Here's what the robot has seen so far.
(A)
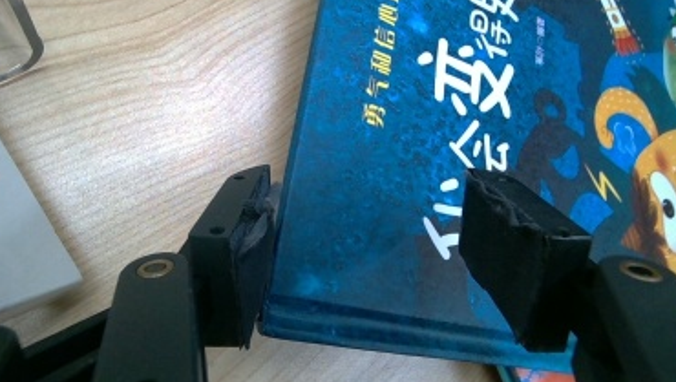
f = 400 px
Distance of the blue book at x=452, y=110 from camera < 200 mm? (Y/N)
Y.
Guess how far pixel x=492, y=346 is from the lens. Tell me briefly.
Approximately 108 mm.
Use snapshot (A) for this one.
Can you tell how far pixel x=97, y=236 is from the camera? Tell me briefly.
Close to 111 mm.
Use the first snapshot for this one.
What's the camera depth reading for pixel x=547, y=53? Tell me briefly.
167 mm.
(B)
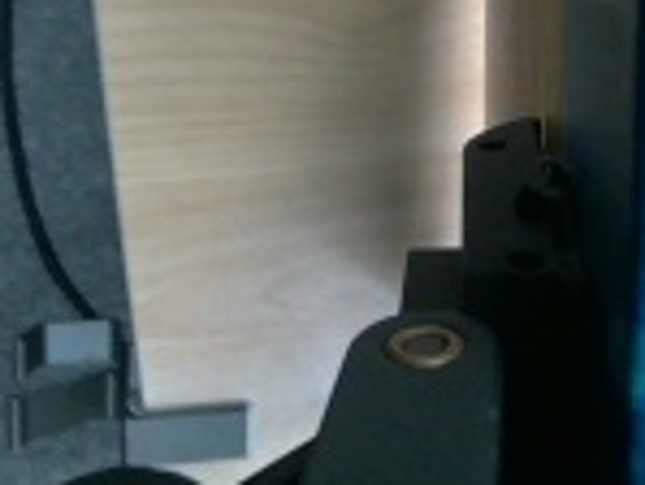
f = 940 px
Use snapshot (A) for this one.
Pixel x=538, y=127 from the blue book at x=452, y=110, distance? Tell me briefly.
Roughly 42 mm.
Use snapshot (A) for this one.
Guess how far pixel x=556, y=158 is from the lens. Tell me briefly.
Close to 151 mm.
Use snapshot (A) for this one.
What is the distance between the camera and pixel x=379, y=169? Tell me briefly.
Roughly 113 mm from the viewpoint.
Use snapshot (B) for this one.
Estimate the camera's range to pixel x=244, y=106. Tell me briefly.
Somewhere near 344 mm.
